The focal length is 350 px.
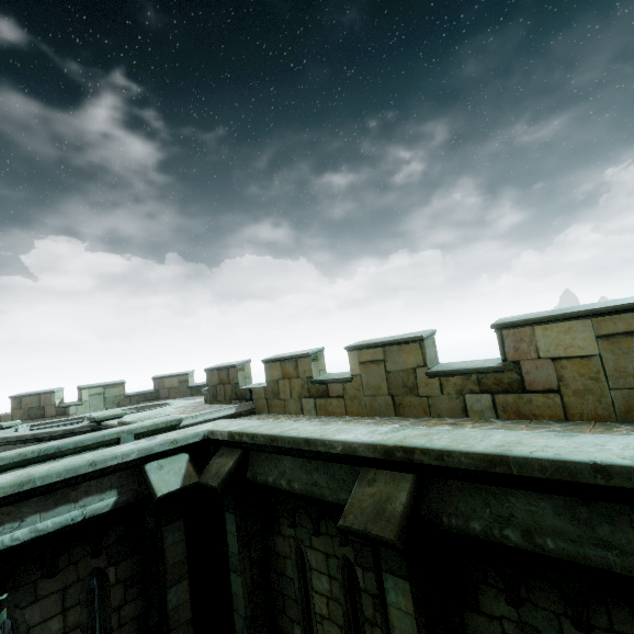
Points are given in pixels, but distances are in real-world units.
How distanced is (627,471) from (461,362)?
17.2 feet

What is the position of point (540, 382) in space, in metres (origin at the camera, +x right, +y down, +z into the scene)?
(3.98, 1.17, 6.15)

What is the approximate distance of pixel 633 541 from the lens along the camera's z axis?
254cm

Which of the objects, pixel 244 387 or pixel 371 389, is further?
pixel 244 387

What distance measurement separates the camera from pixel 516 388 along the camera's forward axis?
253 inches

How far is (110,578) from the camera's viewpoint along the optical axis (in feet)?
18.6

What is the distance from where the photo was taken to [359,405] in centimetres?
906

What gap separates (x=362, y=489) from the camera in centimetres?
394

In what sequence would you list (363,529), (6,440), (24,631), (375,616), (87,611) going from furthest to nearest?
(6,440) > (87,611) > (24,631) > (375,616) > (363,529)

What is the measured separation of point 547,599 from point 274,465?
3629 millimetres

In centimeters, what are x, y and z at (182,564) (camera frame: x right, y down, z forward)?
(-220, 408, 598)

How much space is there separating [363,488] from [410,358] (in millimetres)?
4457

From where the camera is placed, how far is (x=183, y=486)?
19.1 feet

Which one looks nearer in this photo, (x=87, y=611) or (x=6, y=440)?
(x=87, y=611)

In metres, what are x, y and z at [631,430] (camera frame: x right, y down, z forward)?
(4.51, 1.64, 4.92)

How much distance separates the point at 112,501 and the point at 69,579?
1.08 meters

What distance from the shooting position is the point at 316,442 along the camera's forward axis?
4656 millimetres

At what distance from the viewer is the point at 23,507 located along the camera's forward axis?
497cm

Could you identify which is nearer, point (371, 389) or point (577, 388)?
point (577, 388)

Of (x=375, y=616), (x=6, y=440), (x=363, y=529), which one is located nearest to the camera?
(x=363, y=529)

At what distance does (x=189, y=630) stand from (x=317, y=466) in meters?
3.78

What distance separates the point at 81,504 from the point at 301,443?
11.3 ft

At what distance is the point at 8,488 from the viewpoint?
478 cm
